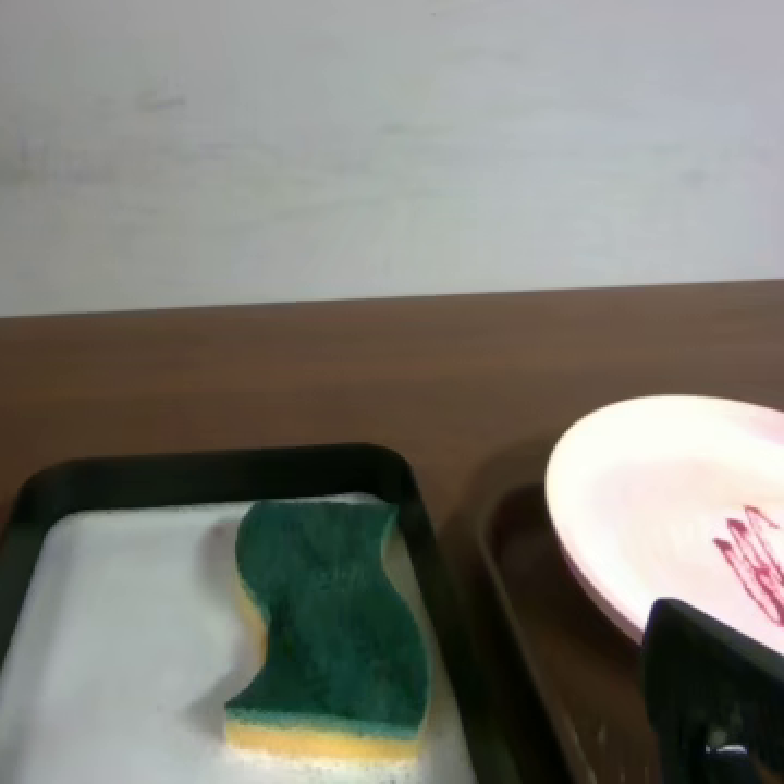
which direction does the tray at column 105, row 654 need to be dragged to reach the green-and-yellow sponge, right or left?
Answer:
right
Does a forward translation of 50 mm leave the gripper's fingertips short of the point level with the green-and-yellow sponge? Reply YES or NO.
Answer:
YES
